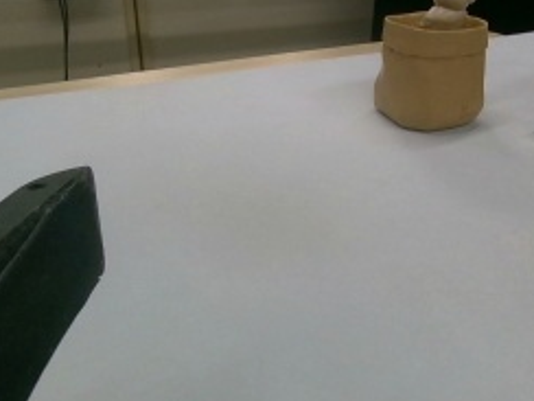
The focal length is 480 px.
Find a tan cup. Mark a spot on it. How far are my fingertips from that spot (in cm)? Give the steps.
Where the fingertips would meet: pixel (319, 185), depth ≈ 11.4 cm
Tan cup: pixel (430, 79), depth ≈ 34.3 cm
Ahead = object depth − fingertip depth = 34.3 − 11.4 = 22.9 cm
Right of the fingertips ≈ 9.9 cm
Down from the fingertips ≈ -6.1 cm
Straight-line distance = √(ahead² + right² + down²) = √(22.9² + 9.9² + (-6.1)²) = 25.7 cm
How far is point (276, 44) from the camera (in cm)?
170.2
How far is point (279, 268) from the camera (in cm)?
22.7
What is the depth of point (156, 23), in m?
1.50
